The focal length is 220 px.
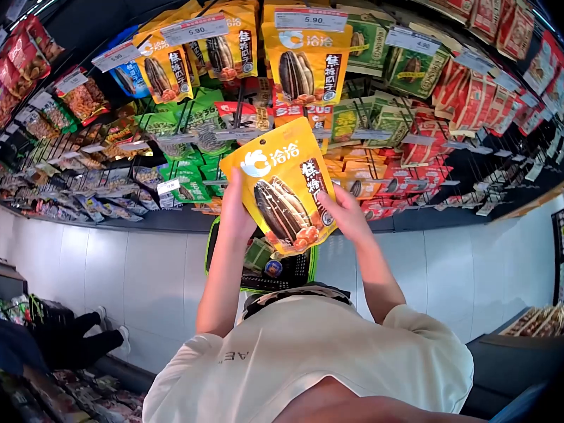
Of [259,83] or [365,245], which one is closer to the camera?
[365,245]

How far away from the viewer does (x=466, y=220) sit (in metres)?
1.270

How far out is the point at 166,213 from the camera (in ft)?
4.622

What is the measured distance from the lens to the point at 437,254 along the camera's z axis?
4.250ft

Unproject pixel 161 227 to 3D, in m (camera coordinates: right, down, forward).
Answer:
(-0.884, 0.128, 1.426)

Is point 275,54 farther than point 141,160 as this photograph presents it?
No

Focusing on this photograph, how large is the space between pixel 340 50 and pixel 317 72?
6.9cm

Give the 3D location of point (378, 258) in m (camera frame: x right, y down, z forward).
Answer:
(0.181, 0.090, 0.372)

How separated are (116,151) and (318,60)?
879 mm

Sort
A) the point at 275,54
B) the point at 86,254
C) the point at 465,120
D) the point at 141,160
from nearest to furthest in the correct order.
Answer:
the point at 275,54 → the point at 465,120 → the point at 141,160 → the point at 86,254

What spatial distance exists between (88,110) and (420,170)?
128.7cm

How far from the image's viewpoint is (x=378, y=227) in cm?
137.9

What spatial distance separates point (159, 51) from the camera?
1.093 ft

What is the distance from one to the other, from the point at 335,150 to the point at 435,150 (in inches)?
16.38

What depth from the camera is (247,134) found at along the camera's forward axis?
48.0 centimetres

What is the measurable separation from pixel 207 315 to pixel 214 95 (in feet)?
1.966

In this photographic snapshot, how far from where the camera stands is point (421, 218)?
130.8 cm

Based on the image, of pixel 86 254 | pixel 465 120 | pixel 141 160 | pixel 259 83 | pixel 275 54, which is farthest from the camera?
pixel 86 254

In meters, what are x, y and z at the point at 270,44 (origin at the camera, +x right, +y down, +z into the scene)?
(-0.017, -0.294, 0.298)

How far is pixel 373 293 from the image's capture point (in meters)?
0.399

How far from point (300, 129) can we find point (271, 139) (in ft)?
0.159

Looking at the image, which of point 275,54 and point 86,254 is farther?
point 86,254

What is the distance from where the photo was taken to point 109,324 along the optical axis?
1.191 meters
